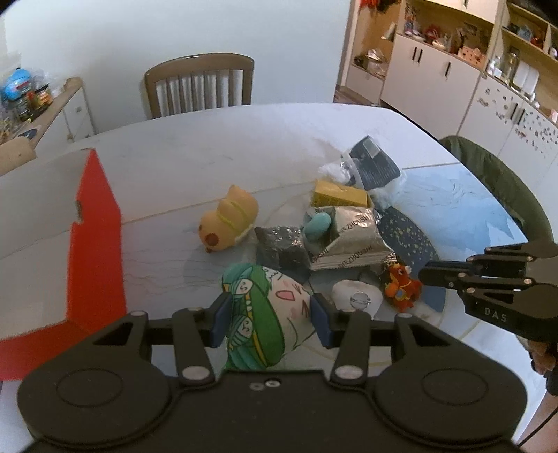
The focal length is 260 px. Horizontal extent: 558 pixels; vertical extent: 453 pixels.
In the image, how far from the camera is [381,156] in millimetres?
339

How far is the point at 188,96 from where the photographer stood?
0.927 meters

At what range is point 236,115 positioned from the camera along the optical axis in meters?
0.487

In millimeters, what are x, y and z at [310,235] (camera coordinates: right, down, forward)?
(34, -1, 277)

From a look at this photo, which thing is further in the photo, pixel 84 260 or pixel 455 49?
pixel 455 49

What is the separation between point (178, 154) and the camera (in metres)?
0.385

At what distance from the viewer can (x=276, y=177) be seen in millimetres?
371

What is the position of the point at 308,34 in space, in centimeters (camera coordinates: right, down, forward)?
(14.0, -97.6, 95.8)

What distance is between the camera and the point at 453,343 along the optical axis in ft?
0.213

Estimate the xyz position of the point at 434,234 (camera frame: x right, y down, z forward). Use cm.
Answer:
(23.0, -0.3, 33.5)

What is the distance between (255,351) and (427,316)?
0.725 feet

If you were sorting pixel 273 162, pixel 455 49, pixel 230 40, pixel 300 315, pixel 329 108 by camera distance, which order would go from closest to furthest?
1. pixel 300 315
2. pixel 273 162
3. pixel 329 108
4. pixel 230 40
5. pixel 455 49

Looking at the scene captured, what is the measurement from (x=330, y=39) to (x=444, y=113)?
1227 mm

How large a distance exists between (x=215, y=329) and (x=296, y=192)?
0.280 meters

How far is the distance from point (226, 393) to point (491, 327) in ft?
1.180

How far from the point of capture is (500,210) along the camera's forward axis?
0.408 m

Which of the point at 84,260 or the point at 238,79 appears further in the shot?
the point at 238,79

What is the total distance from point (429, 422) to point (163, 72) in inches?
44.00

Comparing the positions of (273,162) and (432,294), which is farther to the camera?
(273,162)

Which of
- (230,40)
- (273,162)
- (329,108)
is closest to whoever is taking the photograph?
(273,162)

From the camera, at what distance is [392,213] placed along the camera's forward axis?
1.151 feet

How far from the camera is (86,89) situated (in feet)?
2.391

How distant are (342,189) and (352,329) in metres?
0.264
